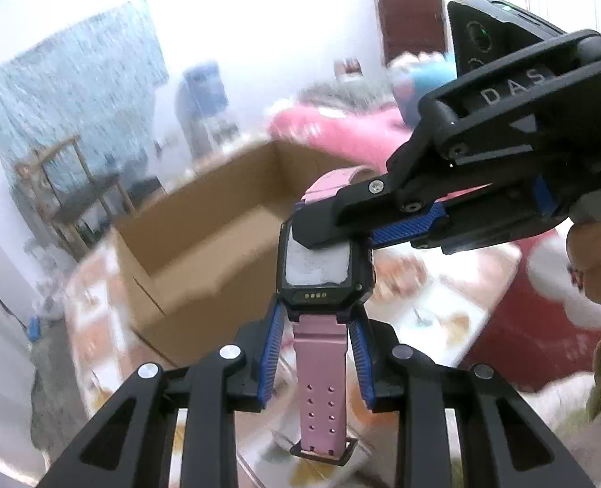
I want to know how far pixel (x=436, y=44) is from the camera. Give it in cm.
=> Roughly 188 centimeters.
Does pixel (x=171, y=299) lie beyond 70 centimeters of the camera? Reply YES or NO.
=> NO.
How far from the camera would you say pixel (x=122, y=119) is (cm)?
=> Roughly 140 centimeters.
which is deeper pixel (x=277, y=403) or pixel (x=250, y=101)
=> Pixel (x=250, y=101).
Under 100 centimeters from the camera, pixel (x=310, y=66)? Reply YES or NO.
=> NO.
